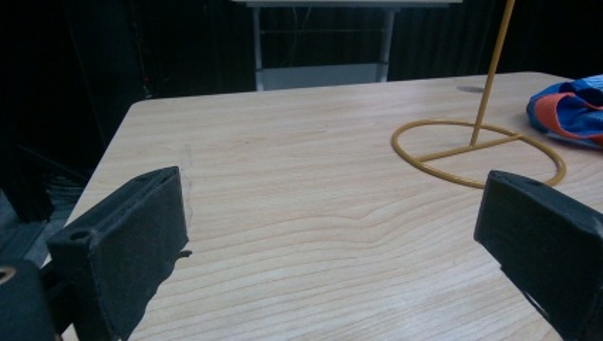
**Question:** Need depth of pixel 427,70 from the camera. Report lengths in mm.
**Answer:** Maybe 2340mm.

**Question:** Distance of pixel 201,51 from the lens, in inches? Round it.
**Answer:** 61in or so.

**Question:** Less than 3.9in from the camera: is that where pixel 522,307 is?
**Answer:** No.

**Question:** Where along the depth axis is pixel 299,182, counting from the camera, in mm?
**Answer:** It's about 266mm away.

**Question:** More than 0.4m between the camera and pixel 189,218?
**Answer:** No.

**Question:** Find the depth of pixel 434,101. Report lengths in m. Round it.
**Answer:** Approximately 0.48m.

